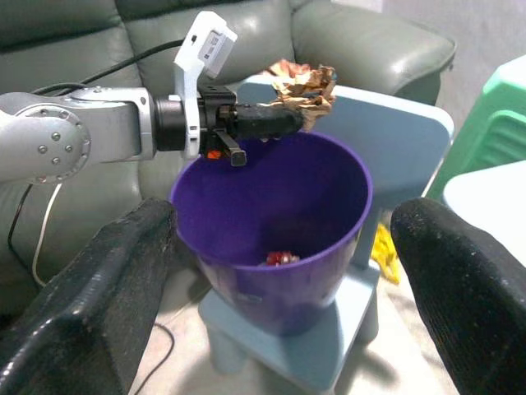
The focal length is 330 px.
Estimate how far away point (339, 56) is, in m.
0.889
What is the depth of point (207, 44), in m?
0.255
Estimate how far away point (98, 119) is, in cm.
23.4
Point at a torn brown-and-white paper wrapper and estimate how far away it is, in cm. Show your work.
Pixel: (302, 88)
Endpoints: (277, 94), (335, 100)
Span in pixels = sqrt((335 - 277)^2 + (100 - 94)^2) = 58 px
Actual span ≈ 6.2 cm
Depth = focal length * actual span / span in pixels = 330 * 6.2 / 58 = 35.3 cm
